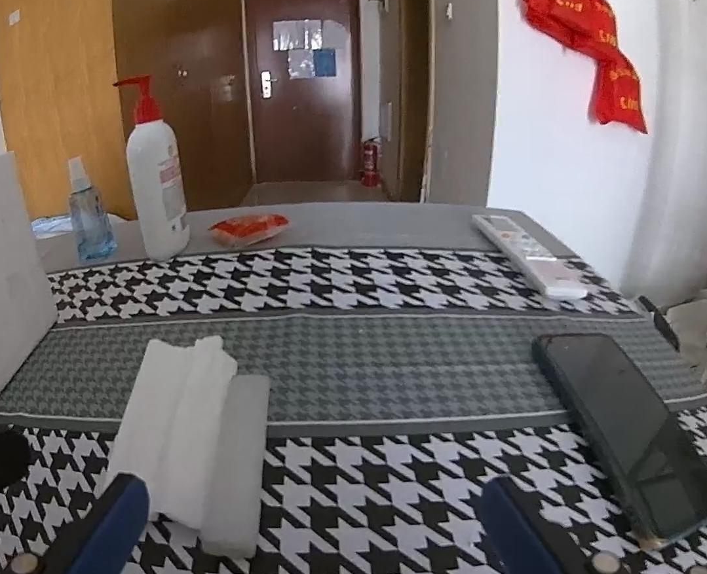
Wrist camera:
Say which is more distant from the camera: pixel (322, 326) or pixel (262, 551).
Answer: Pixel (322, 326)
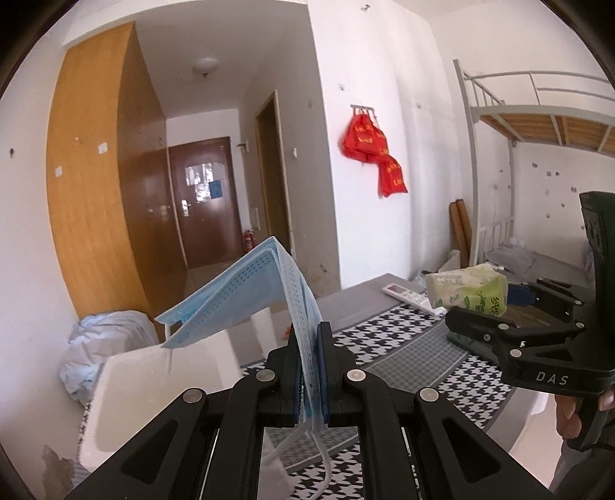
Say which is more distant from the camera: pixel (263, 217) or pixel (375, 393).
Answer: Pixel (263, 217)
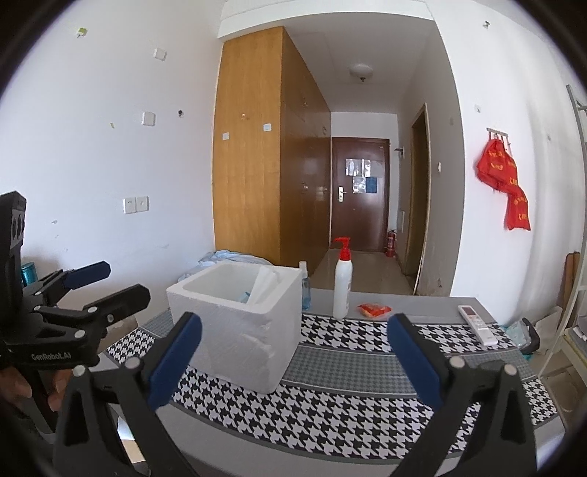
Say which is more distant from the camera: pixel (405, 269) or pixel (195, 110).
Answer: Pixel (405, 269)
